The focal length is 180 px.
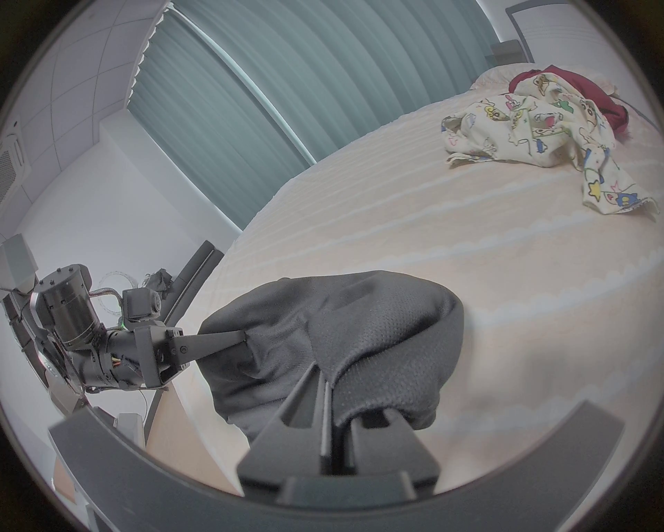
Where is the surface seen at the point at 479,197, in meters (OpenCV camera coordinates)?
(0.187, -0.087, 0.178)

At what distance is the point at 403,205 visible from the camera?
0.265 m

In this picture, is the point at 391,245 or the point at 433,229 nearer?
the point at 433,229

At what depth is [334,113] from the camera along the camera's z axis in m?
1.114

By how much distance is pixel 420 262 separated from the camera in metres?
0.182

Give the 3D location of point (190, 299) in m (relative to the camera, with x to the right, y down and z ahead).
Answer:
(-1.619, 0.379, 1.705)

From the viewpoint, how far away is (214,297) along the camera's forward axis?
1.816ft

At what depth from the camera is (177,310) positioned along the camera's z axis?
155.6cm

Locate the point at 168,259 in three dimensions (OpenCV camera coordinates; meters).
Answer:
(-1.975, -0.084, 1.699)

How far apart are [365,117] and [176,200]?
2.269m

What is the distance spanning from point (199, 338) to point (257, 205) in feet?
7.333

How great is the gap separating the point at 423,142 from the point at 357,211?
0.972ft

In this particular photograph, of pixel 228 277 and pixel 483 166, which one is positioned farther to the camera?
pixel 228 277

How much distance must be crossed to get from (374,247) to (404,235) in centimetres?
4.4

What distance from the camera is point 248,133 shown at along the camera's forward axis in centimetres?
135.2

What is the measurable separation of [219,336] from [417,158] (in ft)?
1.543

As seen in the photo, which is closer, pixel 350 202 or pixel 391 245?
pixel 391 245

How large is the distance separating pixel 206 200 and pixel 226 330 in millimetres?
2625

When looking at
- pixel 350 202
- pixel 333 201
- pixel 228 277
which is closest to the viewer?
pixel 350 202

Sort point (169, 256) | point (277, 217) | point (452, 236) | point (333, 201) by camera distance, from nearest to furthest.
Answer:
point (452, 236)
point (333, 201)
point (277, 217)
point (169, 256)

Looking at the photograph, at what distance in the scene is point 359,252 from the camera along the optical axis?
25.4 centimetres

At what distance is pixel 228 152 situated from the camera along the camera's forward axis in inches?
60.59

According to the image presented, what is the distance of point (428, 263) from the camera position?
174mm
